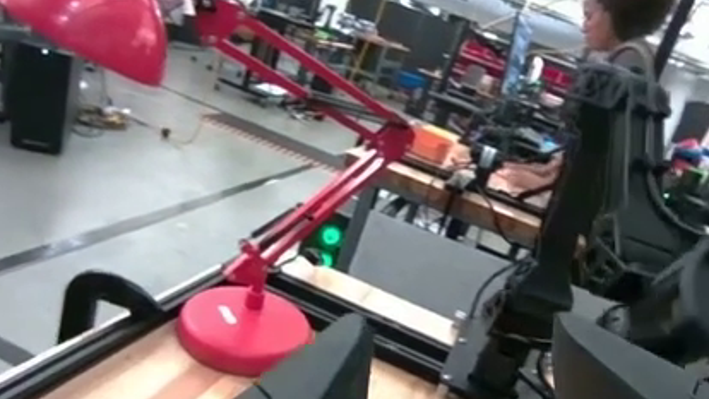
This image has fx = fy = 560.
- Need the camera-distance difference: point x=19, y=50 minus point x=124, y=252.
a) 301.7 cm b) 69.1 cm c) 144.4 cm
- b
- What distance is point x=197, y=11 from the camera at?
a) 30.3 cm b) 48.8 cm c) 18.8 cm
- b
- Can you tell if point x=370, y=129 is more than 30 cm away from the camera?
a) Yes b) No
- a
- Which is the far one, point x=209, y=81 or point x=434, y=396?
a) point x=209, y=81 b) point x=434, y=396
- a
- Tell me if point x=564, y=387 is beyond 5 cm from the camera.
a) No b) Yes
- b
